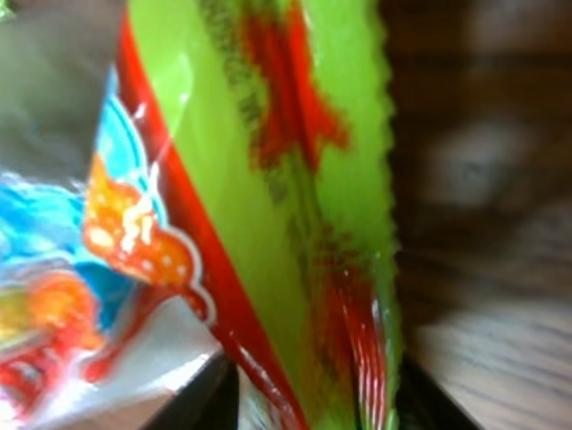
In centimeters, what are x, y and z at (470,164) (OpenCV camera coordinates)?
(3.0, -0.8, 7.2)

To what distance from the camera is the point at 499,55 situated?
6.0 cm

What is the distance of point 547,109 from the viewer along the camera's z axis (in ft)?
0.203

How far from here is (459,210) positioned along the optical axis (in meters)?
0.078

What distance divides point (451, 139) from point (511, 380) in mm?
59

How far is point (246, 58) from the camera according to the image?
0.212ft

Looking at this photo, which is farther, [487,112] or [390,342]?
[390,342]

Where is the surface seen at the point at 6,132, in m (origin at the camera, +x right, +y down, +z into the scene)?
(-0.060, -0.018, 0.100)

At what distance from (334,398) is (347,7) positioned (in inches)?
2.83

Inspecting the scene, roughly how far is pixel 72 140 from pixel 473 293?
0.089m

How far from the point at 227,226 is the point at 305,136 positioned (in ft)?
0.063

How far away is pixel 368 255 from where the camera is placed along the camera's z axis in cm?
8.6

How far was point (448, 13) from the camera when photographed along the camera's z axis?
0.198ft

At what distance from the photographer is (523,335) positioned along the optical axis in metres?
0.088

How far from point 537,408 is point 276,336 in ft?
0.210

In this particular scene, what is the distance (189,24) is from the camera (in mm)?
61

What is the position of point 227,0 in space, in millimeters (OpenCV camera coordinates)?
(-8, -29, 61)

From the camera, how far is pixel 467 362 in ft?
0.325
